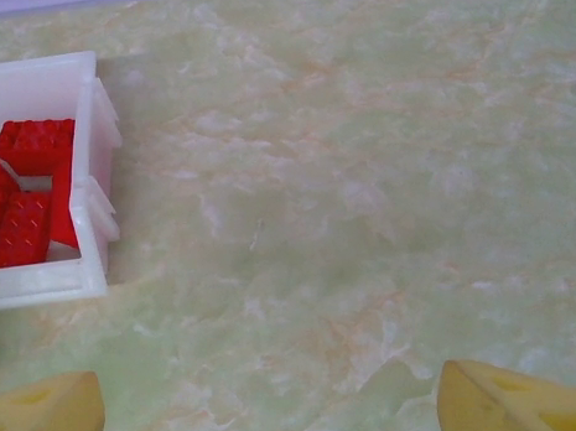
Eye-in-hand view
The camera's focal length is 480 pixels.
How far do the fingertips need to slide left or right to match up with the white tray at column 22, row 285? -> Looks like 6.3 in to the left.
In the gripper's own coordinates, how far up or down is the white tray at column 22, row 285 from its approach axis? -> Move the gripper 4.5 in down.
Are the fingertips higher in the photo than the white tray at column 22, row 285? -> No.
